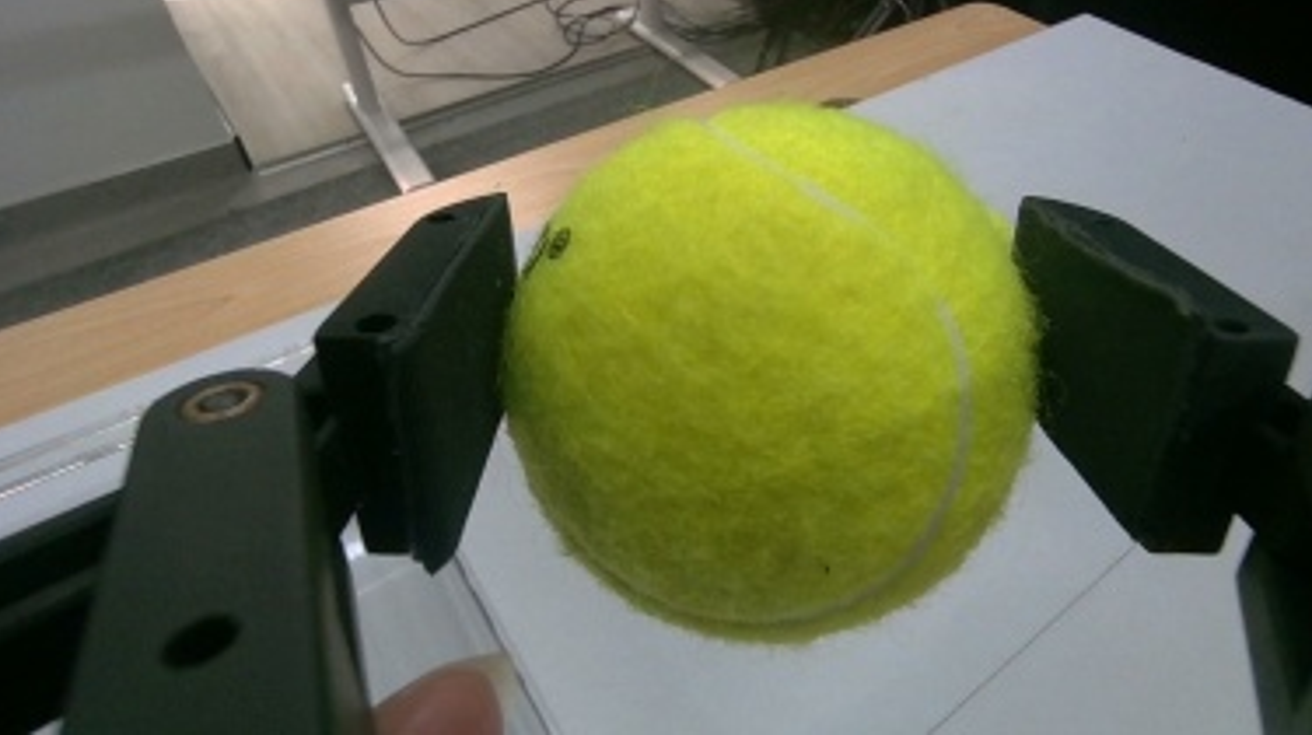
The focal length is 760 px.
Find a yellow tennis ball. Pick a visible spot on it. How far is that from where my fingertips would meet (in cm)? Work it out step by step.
Where the fingertips would meet: pixel (746, 281), depth ≈ 10.8 cm
Yellow tennis ball: pixel (767, 362), depth ≈ 8.2 cm
Ahead = object depth - fingertip depth = 8.2 - 10.8 = -2.6 cm
Right of the fingertips ≈ 0.1 cm
Down from the fingertips ≈ 1.0 cm
Distance = √(ahead² + right² + down²) = √((-2.6)² + 0.1² + 1.0²) = 2.8 cm
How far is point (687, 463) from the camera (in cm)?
8.5
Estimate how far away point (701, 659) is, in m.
0.247
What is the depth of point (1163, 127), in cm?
50.1
